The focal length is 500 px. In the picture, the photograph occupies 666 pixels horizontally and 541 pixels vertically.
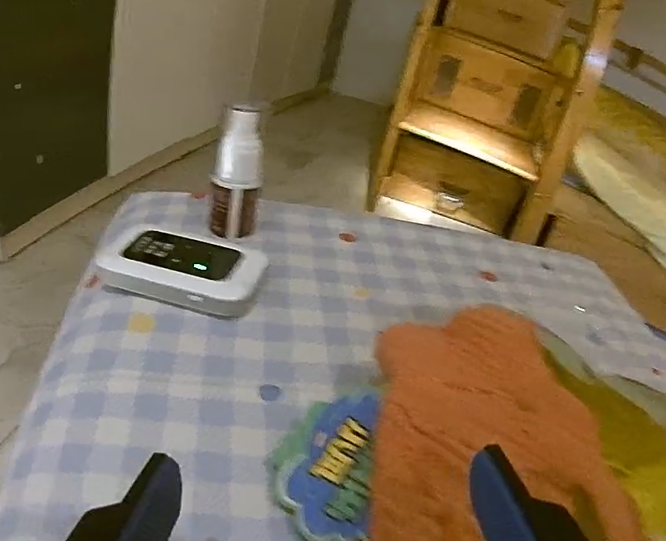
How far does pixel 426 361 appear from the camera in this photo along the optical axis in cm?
19.3

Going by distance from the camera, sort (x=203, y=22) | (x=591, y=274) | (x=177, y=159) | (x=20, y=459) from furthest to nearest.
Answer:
(x=177, y=159) > (x=203, y=22) > (x=591, y=274) > (x=20, y=459)

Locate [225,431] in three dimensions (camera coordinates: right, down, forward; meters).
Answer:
(-0.047, 0.069, 0.204)

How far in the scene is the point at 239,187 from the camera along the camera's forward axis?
316 mm

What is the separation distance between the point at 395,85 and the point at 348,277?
2485mm

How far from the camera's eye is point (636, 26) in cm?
200.1

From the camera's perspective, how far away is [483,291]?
1.163ft

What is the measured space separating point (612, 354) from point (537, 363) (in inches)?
7.38

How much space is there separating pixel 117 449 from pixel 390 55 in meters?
2.667

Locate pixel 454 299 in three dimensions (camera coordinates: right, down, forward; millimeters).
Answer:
(84, 19, 336)

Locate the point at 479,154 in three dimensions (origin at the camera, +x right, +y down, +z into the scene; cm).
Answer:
(39.3, -32.2, 128.2)

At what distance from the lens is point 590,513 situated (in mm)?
130

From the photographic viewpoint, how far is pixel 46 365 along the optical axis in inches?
9.10

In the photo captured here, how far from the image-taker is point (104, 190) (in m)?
1.181

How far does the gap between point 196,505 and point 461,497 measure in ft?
0.330

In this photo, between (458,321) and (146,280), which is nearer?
(458,321)

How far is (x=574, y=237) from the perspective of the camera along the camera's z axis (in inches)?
49.42

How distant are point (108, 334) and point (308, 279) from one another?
0.427 ft

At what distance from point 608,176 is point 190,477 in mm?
1279

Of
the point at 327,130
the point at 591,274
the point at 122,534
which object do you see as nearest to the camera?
the point at 122,534

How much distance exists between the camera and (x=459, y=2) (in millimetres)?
1687

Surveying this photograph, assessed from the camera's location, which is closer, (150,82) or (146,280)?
(146,280)

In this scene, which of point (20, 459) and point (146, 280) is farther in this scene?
point (146, 280)
